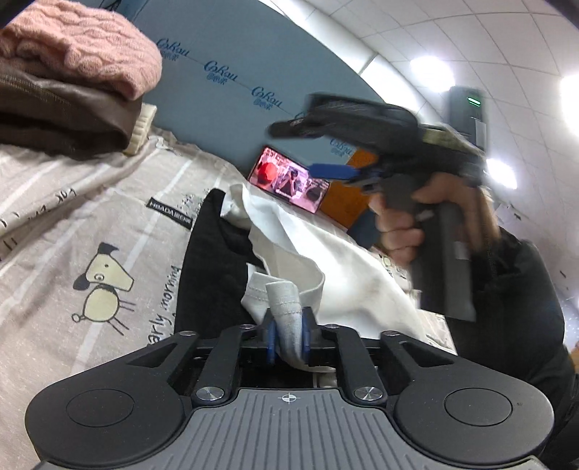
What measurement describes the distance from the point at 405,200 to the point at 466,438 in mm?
181

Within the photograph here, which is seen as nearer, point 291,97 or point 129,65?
point 129,65

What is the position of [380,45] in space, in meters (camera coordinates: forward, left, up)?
(2.845, -1.247, 2.870)

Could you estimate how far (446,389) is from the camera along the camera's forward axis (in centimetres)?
5.5

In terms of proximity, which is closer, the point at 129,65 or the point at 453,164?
the point at 453,164

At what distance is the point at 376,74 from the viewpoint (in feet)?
10.957

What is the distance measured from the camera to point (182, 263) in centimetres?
18.8

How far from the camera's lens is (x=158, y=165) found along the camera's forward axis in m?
0.266

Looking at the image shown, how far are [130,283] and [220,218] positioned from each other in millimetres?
116

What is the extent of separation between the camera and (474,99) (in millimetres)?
149

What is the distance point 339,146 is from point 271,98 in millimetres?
163

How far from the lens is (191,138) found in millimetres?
389

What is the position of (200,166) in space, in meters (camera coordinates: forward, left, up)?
(0.335, 0.121, 0.111)

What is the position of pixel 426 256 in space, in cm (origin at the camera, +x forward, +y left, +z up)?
(17.7, -9.6, -0.5)

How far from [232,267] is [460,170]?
180 mm

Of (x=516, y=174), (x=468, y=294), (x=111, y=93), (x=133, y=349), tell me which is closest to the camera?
(x=133, y=349)

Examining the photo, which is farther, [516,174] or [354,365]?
[516,174]

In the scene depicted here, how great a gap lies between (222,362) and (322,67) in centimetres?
47.3

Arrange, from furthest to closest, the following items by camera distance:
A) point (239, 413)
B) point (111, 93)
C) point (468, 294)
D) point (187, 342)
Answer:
point (111, 93) > point (468, 294) > point (187, 342) > point (239, 413)

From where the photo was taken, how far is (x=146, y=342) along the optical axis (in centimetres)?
12.3

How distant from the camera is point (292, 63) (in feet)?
1.210

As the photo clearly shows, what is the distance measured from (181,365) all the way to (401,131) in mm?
186

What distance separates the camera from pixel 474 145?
14.6 centimetres
